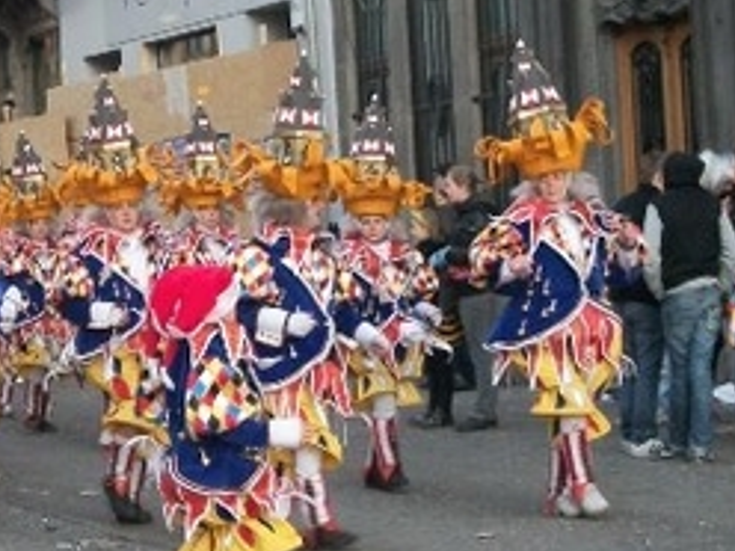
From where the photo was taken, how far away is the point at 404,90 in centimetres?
2916

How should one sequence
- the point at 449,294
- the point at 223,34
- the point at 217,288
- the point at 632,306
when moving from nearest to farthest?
the point at 217,288 → the point at 632,306 → the point at 449,294 → the point at 223,34

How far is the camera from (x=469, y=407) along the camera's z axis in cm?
2226

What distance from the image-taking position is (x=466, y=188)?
836 inches

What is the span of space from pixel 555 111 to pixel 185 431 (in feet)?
15.9

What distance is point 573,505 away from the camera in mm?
14822

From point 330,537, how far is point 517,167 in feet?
7.44

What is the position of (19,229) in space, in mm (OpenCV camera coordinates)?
(-2437, -322, 21149)

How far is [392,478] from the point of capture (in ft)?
54.2

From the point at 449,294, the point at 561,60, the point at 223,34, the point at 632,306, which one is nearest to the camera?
the point at 632,306

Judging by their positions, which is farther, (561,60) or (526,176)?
(561,60)

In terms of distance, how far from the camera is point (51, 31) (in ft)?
128

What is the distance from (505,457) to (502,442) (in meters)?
1.02

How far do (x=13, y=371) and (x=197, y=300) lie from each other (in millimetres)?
11708

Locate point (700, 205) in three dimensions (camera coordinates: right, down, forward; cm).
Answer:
(185, -39, 1703)

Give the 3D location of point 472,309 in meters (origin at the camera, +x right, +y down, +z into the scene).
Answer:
(0.85, 0.28, 24.71)

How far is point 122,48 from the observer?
3585 cm

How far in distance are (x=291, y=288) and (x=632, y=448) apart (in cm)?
662

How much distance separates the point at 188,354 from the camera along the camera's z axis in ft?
34.5

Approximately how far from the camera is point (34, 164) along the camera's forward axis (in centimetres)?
2199

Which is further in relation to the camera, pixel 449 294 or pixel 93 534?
pixel 449 294

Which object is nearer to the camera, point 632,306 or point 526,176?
point 526,176

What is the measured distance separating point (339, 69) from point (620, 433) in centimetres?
1205
